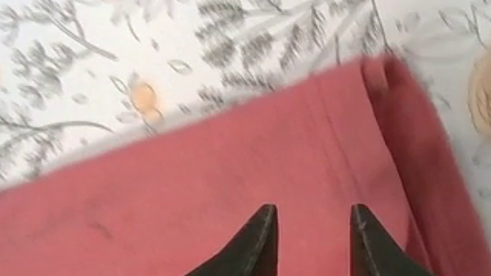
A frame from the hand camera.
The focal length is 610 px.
Is the cloth at pixel x=80, y=243 on the left or right of the gripper as seen in the photo?
Answer:
Left.
What distance separates the cloth at pixel x=80, y=243 from the camera, in cm?
Answer:
28.7 centimeters.
